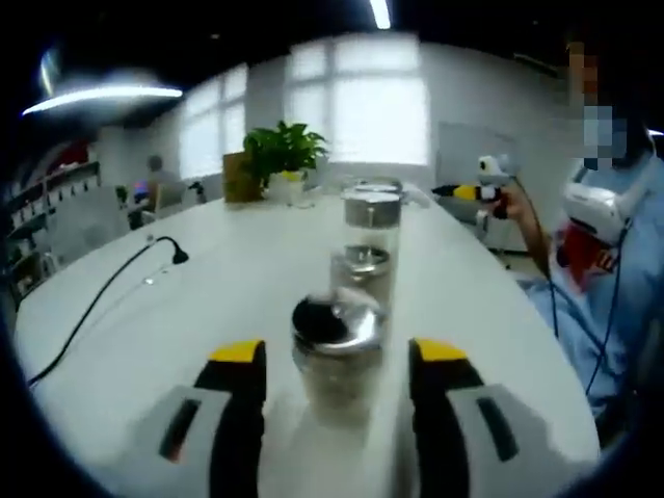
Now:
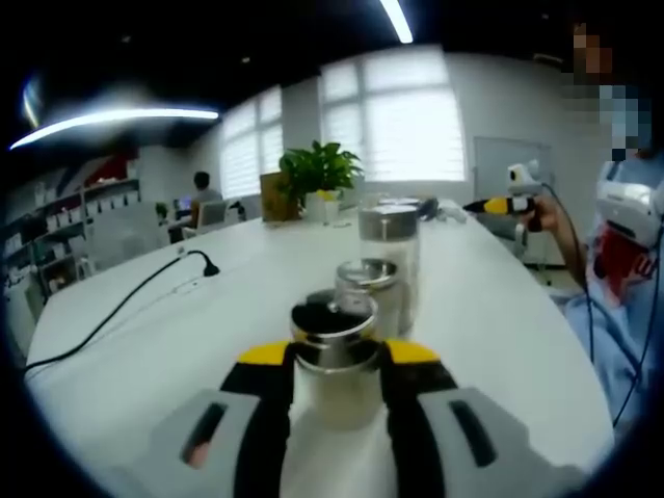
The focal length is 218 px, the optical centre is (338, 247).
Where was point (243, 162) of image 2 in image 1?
[203, 141]
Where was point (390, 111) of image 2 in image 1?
[356, 93]
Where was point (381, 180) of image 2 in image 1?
[345, 161]
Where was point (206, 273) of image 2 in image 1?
[175, 261]
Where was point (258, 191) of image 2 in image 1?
[218, 171]
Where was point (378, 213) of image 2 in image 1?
[364, 201]
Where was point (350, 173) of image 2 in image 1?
[315, 154]
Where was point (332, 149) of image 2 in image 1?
[297, 129]
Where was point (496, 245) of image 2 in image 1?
[462, 231]
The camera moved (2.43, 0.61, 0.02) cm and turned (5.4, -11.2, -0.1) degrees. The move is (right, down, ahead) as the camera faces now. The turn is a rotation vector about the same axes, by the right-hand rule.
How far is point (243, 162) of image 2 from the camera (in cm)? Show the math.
Match in image 1: (203, 141)
Lens distortion: too large to triangulate
Depth by eye ≈ 331.0 cm
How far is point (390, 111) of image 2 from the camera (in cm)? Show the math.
Match in image 1: (356, 93)
Lens distortion: too large to triangulate
Depth by eye ≈ 211.0 cm
